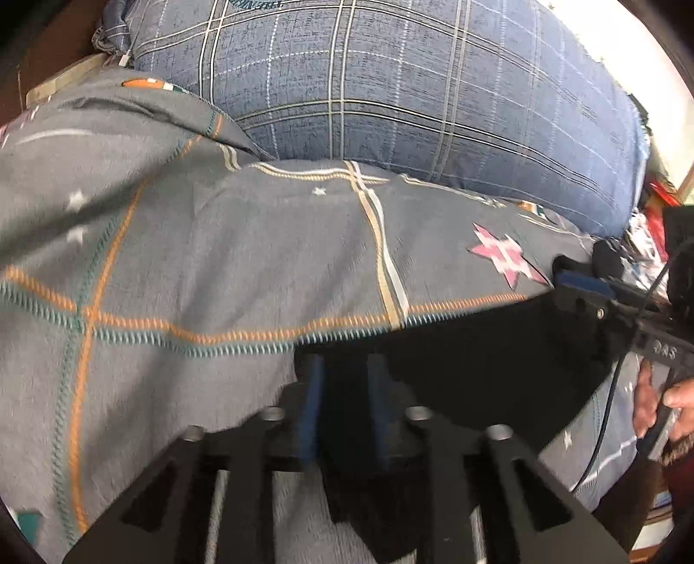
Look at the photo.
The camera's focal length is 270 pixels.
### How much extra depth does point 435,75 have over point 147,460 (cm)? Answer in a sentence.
Taking point 147,460 as the reference, point 435,75 is farther away by 15.9 centimeters.

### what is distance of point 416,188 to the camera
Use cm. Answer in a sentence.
The estimated depth of point 416,188 from the camera is 31.4 centimeters.

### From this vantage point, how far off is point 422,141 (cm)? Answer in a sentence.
From where the picture was taken, point 422,141 is about 31.5 centimeters away.

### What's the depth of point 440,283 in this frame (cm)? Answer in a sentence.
The scene depth at point 440,283 is 21.8 centimeters.

